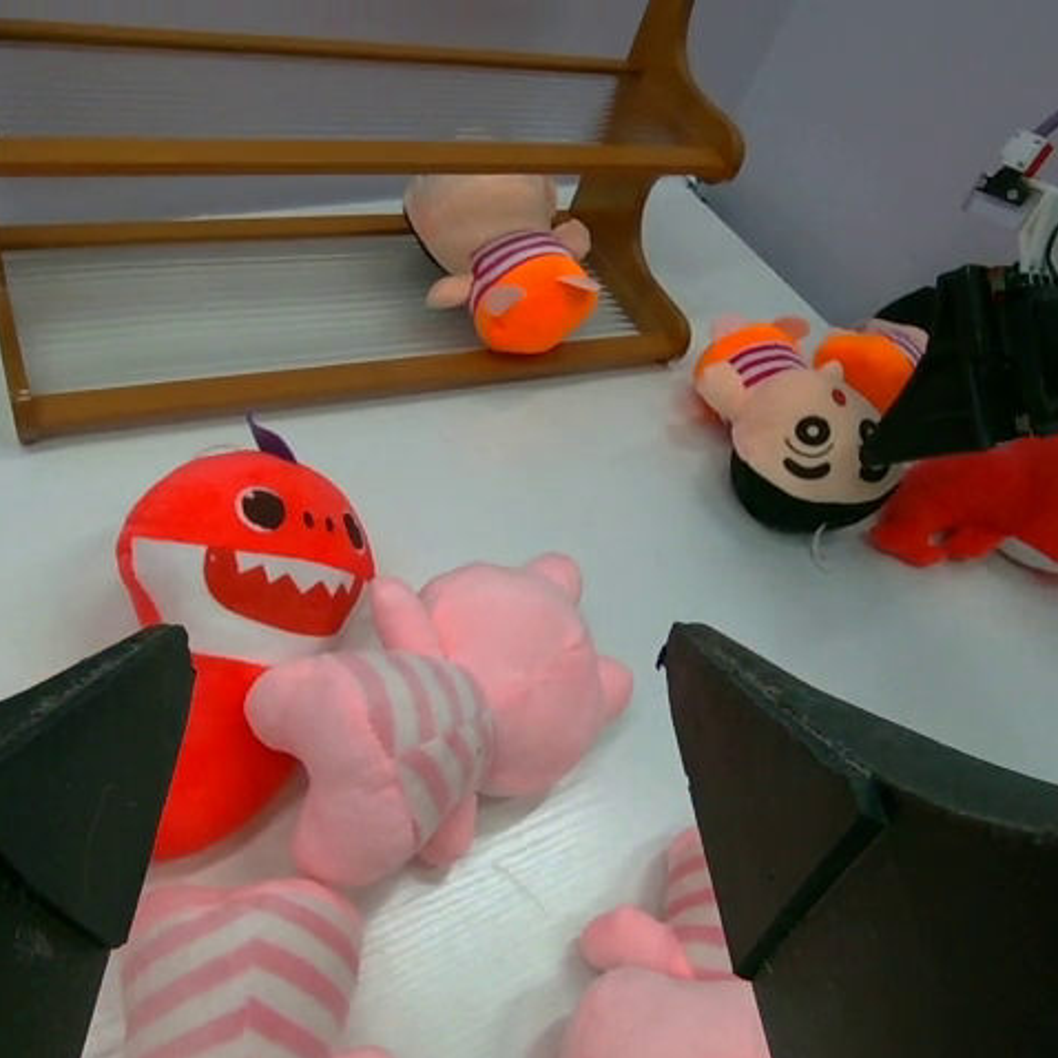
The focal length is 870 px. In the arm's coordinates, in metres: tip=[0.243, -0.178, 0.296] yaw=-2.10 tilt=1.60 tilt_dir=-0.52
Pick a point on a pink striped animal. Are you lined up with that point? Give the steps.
Pink striped animal: pixel (242, 974)
Going straight down, the gripper lands at: (305, 973)
Error right in the picture ≈ -0.022 m
Error up in the picture ≈ -0.002 m
Picture right, in the arm's axes = (cos(yaw), sin(yaw)) = (cos(-2.10), sin(-2.10)) = (-0.505, -0.863)
Picture up, in the arm's axes = (-sin(yaw), cos(yaw)) = (0.863, -0.505)
Move = error right × picture right + error up × picture up = -0.022 × (-0.505, -0.863) + (-0.002) × (0.863, -0.505) = (0.009, 0.020) m
Goal = tip + move = (0.243, -0.178) + (0.009, 0.020) = (0.252, -0.158) m
Length of the move = √(0.009² + 0.020²) = 0.022 m
Lined up (within 0.02 m)? 0.022 ≥ 0.02, so no
